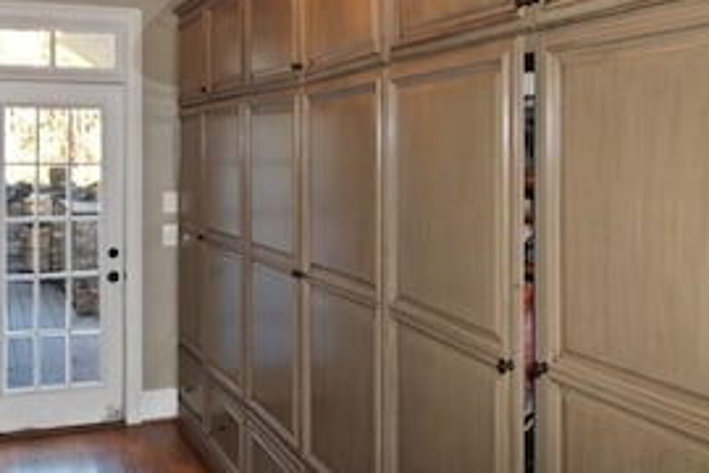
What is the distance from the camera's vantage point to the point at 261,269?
10.5 feet

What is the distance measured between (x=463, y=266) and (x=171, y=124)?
9.48 feet

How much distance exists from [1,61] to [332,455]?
278cm

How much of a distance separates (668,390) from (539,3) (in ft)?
2.56

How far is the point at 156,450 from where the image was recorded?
413 cm

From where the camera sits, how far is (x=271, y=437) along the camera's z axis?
3134 mm

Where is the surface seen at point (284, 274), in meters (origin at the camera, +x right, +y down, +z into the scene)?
(-0.27, 0.13, 2.96)

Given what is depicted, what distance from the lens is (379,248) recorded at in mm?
2321

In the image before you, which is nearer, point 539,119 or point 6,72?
point 539,119

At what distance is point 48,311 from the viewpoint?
4.24m

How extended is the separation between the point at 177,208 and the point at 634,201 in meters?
3.30

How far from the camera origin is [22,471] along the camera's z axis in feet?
12.4

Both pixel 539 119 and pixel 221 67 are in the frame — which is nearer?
pixel 539 119

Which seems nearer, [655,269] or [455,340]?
[655,269]

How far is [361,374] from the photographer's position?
246 centimetres

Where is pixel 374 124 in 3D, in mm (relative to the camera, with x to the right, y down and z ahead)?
(45, -328, 2314)

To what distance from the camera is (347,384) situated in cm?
254

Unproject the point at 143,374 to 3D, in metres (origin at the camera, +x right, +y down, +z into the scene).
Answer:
(-1.22, 0.78, 4.49)

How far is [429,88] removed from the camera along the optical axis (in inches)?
81.3

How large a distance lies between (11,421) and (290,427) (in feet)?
6.77

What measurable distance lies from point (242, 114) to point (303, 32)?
71 centimetres

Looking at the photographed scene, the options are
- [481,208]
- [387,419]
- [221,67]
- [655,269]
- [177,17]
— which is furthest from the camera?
[177,17]

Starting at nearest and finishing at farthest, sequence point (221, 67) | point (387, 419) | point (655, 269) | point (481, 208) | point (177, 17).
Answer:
point (655, 269)
point (481, 208)
point (387, 419)
point (221, 67)
point (177, 17)
